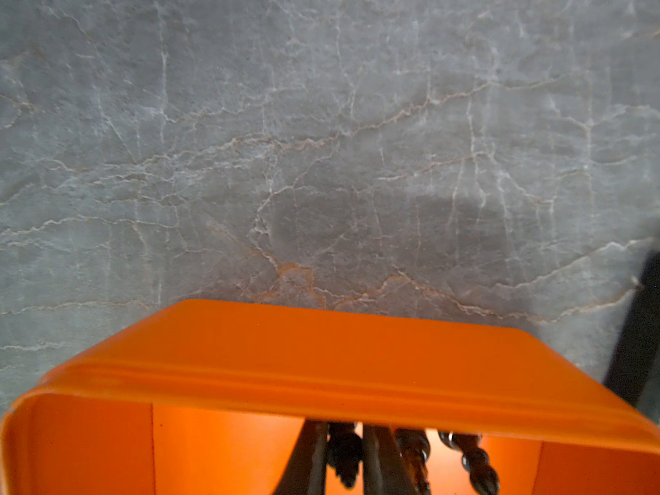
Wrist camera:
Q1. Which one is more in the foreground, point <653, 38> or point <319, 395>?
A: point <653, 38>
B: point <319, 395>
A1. B

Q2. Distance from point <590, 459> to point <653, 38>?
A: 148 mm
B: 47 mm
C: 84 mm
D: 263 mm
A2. A

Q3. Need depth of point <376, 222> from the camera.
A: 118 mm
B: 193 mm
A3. A

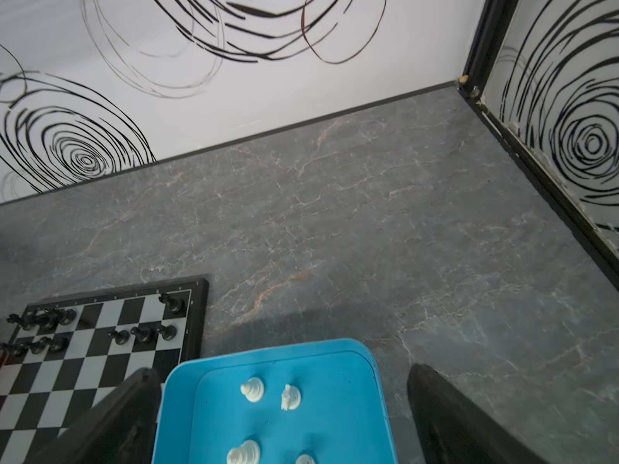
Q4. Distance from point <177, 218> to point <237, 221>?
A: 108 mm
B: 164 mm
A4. A

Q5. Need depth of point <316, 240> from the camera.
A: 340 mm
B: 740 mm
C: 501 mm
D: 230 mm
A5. A

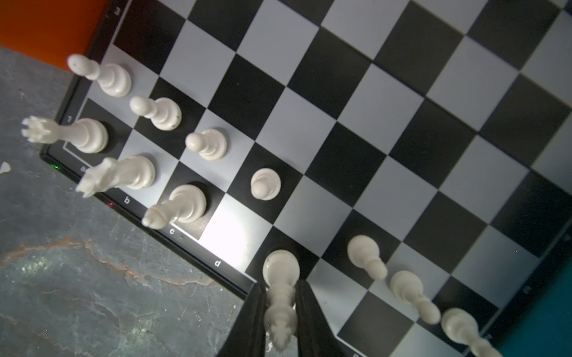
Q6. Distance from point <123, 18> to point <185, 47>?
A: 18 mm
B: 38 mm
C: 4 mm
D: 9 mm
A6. B

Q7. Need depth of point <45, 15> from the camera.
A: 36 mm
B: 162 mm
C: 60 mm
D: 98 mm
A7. D

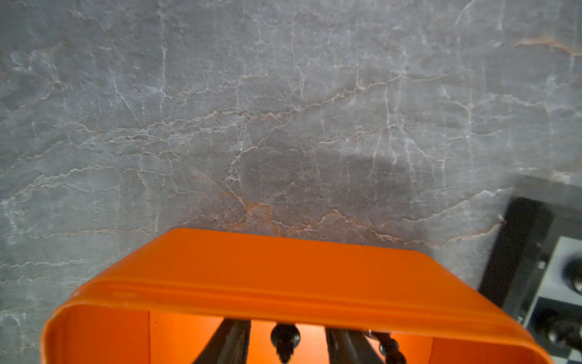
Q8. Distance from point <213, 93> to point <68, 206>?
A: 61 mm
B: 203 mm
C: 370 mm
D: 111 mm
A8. D

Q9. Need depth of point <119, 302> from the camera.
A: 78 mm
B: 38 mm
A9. A

